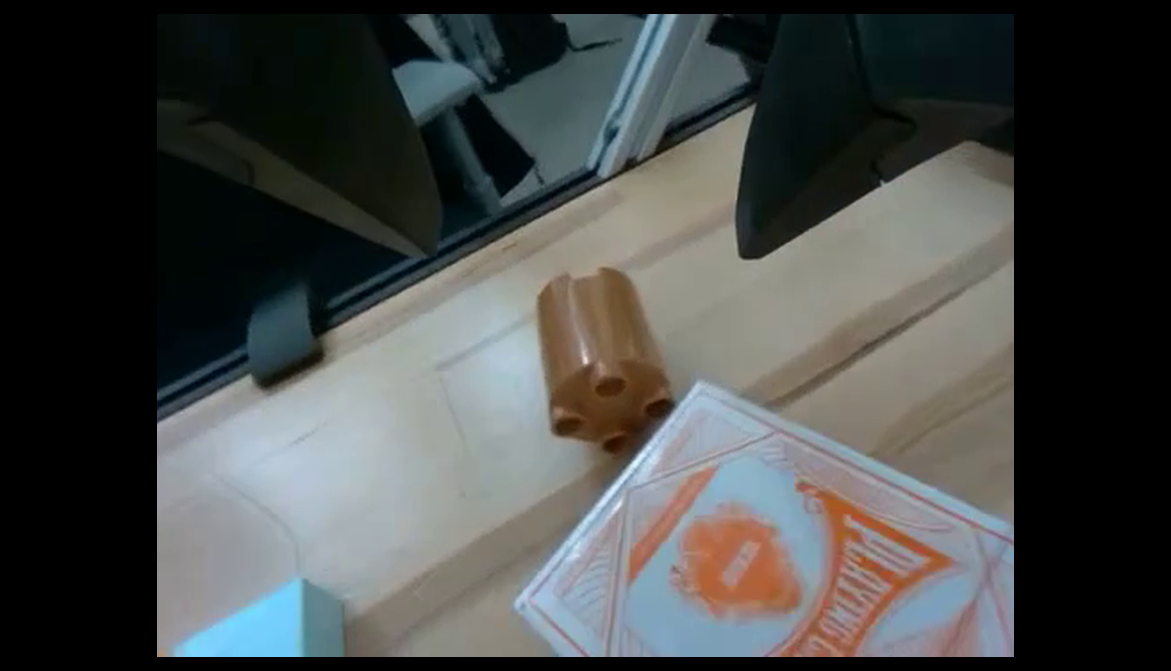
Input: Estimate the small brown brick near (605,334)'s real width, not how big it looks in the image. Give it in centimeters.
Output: 3.0 centimeters
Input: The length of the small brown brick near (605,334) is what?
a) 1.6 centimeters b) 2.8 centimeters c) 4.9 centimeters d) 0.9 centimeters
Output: c
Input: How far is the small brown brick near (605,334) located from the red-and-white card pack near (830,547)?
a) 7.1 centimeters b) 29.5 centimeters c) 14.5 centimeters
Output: a
